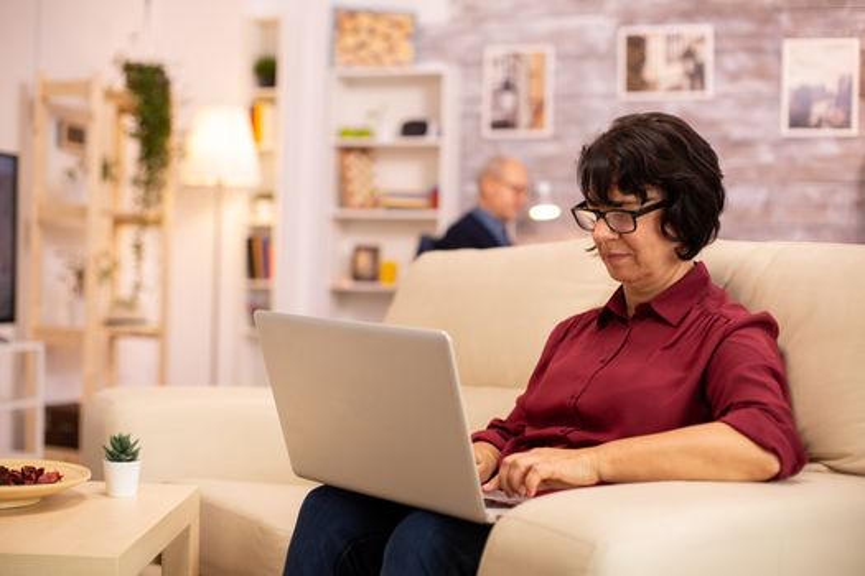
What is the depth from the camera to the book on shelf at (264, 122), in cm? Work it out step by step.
Edges: (262, 99), (262, 152)
Real size parallel to the image plane ≈ 27.6 cm
Size in pixels = 152 − 99 = 53 px
Focal length ≈ 1130 px
Distance = focal length × real size / size in pixels = 1130 × 27.6 / 53 = 588.5 cm
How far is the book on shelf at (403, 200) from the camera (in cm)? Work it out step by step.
Edges: (377, 200), (437, 199)
Real size parallel to the image plane ≈ 30.4 cm
Size in pixels = √((437 − 377)² + (200 − 199)²) = 60 px
Distance = focal length × real size / size in pixels = 1130 × 30.4 / 60 = 572.5 cm
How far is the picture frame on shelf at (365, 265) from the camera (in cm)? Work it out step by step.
Edges: (365, 244), (365, 281)
Real size parallel to the image plane ≈ 19.0 cm
Size in pixels = 281 − 244 = 37 px
Distance = focal length × real size / size in pixels = 1130 × 19.0 / 37 = 580.3 cm
